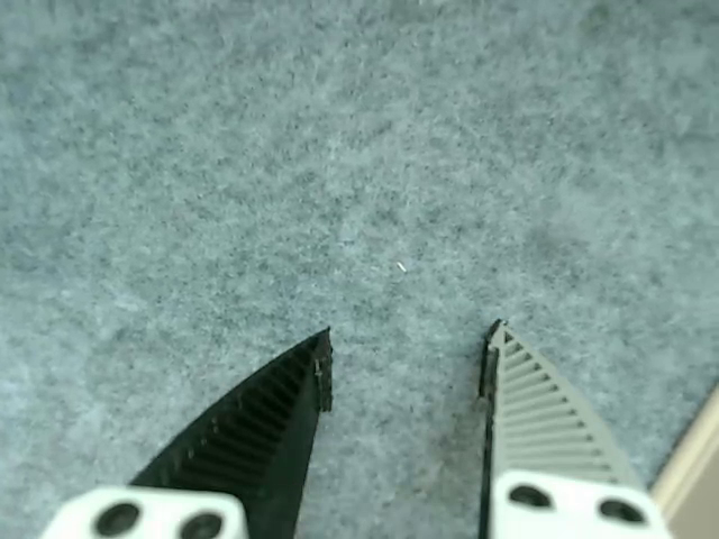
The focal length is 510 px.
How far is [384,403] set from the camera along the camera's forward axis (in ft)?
0.426

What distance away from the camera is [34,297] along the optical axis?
126mm

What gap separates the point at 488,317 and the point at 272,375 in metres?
0.055

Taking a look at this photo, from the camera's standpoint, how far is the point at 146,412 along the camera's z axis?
130 millimetres

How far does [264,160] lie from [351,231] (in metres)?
0.027

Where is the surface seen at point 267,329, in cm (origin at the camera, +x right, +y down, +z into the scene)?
(-2.3, 1.4, 12.7)

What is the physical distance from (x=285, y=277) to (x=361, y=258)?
0.75 inches

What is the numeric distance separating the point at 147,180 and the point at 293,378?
0.195 feet

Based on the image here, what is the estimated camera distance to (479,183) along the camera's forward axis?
12.2cm

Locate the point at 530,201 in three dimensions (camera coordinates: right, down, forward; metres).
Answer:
(0.042, -0.017, 0.123)

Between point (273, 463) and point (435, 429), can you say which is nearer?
point (273, 463)

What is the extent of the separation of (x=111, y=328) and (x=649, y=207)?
0.135m

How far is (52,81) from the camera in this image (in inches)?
4.66

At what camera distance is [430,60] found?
4.66 inches

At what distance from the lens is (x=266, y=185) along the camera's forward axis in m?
0.122

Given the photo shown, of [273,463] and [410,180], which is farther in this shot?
[410,180]

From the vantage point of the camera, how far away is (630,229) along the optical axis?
0.124 metres

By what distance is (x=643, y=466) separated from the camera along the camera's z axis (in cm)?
13.4

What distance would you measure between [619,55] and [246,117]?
0.088m

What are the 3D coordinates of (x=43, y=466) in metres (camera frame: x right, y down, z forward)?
(-0.082, 0.051, 0.132)
